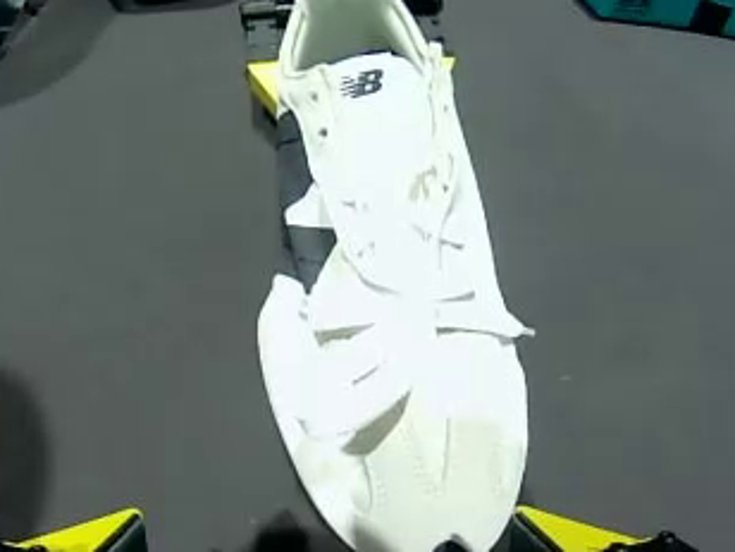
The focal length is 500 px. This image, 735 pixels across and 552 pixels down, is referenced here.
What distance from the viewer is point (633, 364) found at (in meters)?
0.242

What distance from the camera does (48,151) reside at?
0.325m

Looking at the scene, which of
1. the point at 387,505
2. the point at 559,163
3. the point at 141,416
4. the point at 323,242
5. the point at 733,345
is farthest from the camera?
the point at 559,163

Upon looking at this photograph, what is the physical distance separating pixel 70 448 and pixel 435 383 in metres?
0.189

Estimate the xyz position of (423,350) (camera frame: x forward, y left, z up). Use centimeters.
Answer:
(16.7, -1.9, -2.4)

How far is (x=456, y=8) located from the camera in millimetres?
408

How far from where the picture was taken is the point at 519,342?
0.815 feet

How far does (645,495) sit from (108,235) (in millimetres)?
335

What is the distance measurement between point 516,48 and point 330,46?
19.7 cm

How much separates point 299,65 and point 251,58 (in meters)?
0.053

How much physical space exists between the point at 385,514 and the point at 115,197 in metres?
0.258

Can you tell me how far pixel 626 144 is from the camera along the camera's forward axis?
32.5cm

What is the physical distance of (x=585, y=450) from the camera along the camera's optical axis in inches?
8.66

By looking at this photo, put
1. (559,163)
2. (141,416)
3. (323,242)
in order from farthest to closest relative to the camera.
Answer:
(559,163) → (141,416) → (323,242)

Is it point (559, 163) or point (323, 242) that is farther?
point (559, 163)

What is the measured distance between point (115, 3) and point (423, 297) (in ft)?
1.634

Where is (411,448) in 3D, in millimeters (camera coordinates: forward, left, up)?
(158, -15, -56)

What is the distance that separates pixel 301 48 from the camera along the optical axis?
0.249m

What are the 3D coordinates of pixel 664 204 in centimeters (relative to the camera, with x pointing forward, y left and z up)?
(29.8, -20.0, 5.3)

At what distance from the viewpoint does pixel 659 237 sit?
0.933 ft

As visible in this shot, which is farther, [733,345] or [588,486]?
[733,345]

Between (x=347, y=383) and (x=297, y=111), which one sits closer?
(x=347, y=383)

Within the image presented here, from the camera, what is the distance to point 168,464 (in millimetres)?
215
